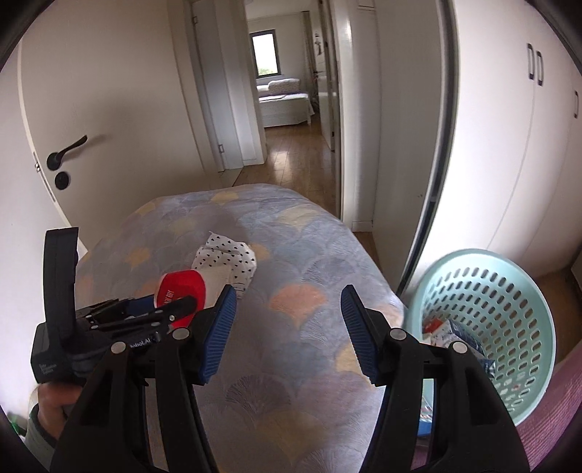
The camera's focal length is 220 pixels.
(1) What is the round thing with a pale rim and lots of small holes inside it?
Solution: It looks like a plastic basket with a few things in it.
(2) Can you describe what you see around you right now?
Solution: I'm over a grey-brown mottled surface inside a home, with black gripper fingers reaching in from the bottom and another black device on the left beside something red and white. A round container with a perforated inside sits on the right. Behind the surface are pale doors, and an open doorway leads across a wooden floor to a room with a bed.
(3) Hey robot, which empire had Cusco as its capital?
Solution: The Inca Empire
(4) Give me the range from the camera to the surface at x=192, y=277.
Solution: 21.2 centimeters
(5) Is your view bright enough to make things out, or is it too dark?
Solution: Bright enough, with soft indoor light
(6) Tell me how far into the scene the crumpled white polka-dot wrapper located at x=226, y=258 sits, measured from the camera.
Solution: 24.7 centimeters
(7) How far into the scene is the surface at x=181, y=156, counting from the camera?
Solution: 96.2 centimeters
(8) The hallway located at x=291, y=156 and the surface at x=323, y=171: which one is nearer to the camera?
Solution: the surface at x=323, y=171
